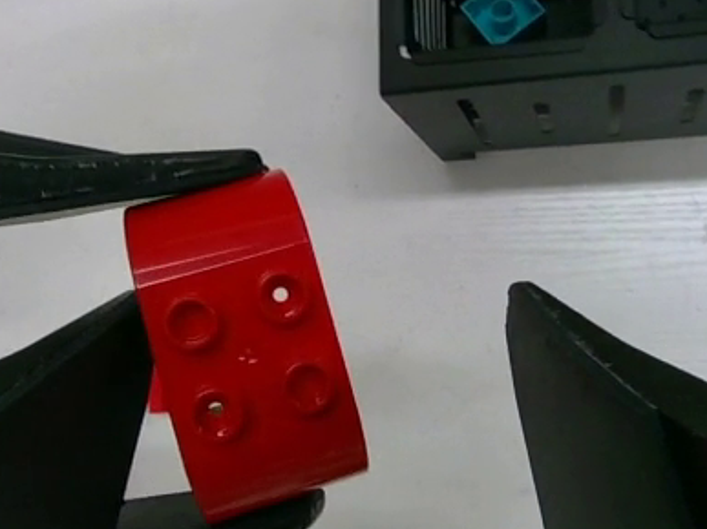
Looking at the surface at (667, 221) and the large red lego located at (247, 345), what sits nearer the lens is the large red lego located at (247, 345).
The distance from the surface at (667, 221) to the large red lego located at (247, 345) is 31cm.
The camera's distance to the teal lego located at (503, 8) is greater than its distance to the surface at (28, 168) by 24cm.
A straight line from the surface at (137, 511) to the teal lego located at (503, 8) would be 31cm long.
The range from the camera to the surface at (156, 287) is 12cm.
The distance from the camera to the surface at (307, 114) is 45cm.
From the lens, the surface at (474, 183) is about 41cm away.
